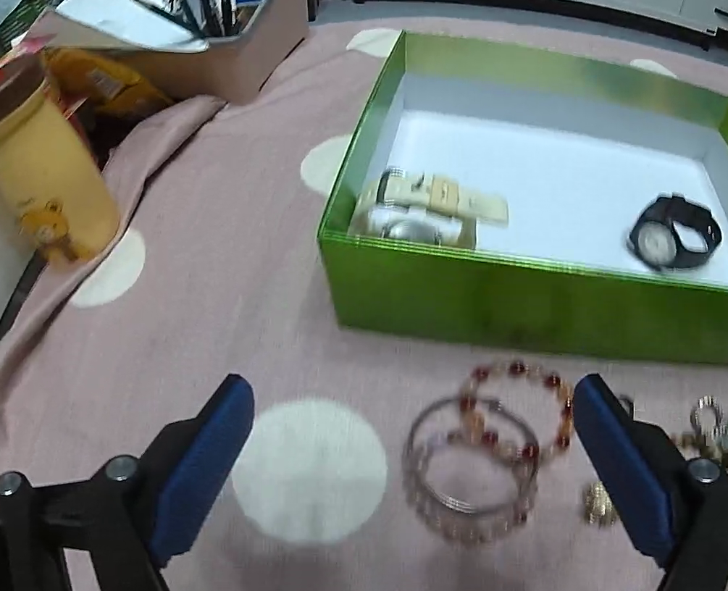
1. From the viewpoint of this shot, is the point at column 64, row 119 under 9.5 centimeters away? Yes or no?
No
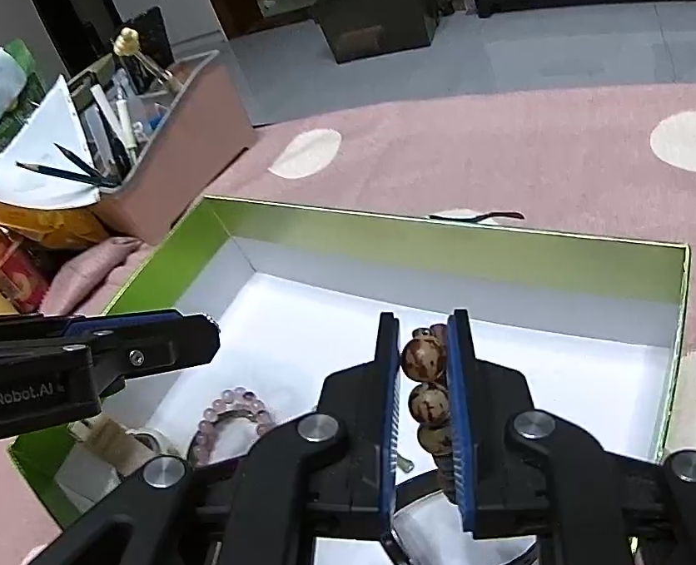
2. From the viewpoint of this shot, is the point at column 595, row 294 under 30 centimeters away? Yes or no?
Yes
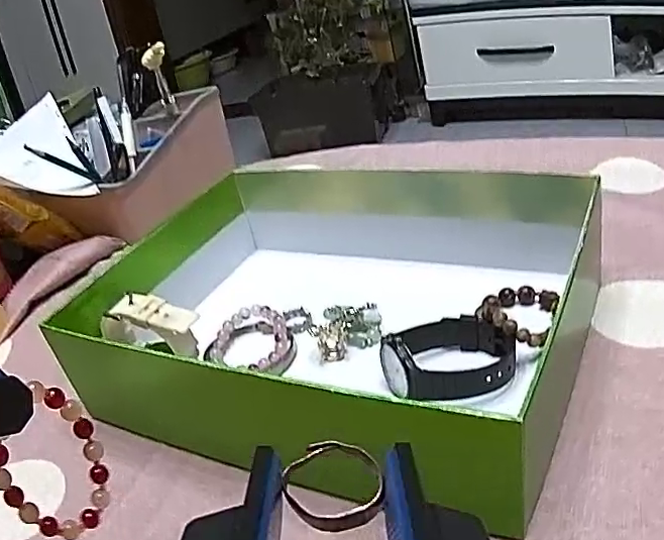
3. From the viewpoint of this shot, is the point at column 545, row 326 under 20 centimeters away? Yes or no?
No
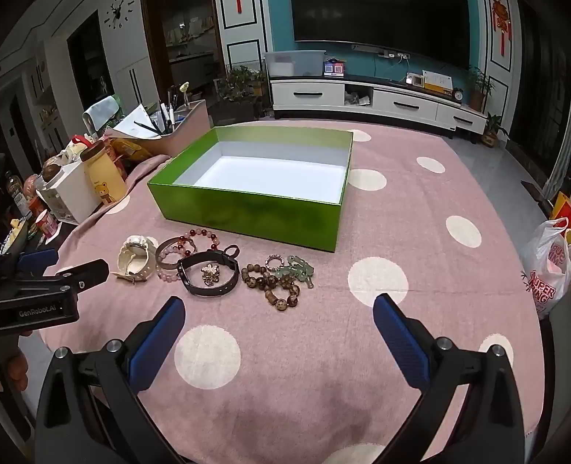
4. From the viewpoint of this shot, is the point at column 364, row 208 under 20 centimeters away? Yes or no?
No
